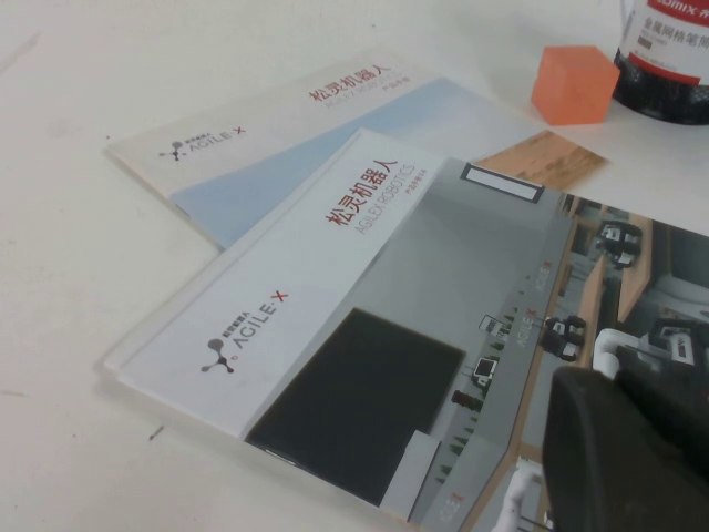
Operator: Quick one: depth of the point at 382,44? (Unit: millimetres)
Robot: 487 millimetres
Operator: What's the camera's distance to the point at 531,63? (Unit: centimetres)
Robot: 47.8 centimetres
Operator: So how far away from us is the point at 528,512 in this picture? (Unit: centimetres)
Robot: 21.9 centimetres
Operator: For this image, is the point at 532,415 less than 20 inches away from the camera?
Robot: yes
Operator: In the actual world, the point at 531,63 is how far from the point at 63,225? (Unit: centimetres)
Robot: 33.0 centimetres
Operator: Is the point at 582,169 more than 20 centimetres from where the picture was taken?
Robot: yes
